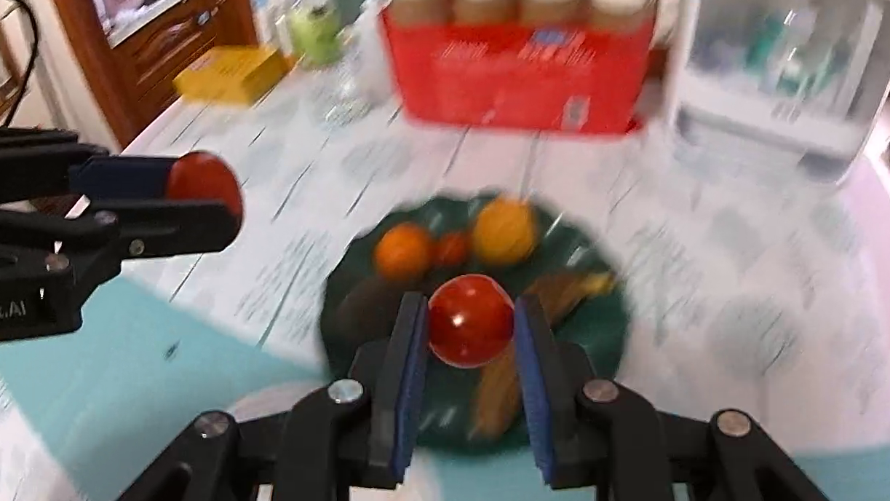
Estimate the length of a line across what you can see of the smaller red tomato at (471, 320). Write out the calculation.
Actual span: about 2.7 cm
Edges: (471, 274), (471, 367)
Span in pixels = 367 - 274 = 93 px
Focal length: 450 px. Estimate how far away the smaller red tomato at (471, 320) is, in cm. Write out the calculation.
Distance = focal length * actual span / span in pixels = 450 * 2.7 / 93 = 13.1 cm
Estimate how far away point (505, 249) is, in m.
0.354
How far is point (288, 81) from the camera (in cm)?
66.5
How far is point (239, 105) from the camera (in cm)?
62.0
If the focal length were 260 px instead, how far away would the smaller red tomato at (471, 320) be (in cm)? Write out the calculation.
Distance = focal length * actual span / span in pixels = 260 * 2.7 / 93 = 7.5 cm
